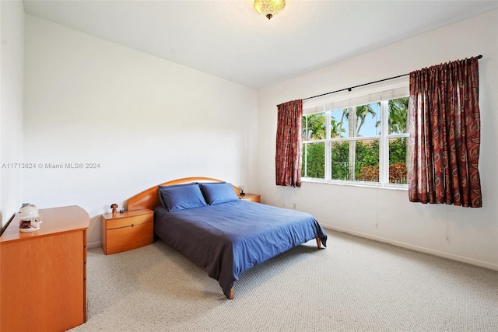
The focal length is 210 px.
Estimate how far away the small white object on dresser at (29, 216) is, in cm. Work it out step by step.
Endpoints: (28, 203), (28, 232)
Physical size ≈ 20.7 cm
Apparent size = 232 - 203 = 29 px
Distance from the camera = focal length * physical size / apparent size = 210 * 20.7 / 29 = 149.9 cm
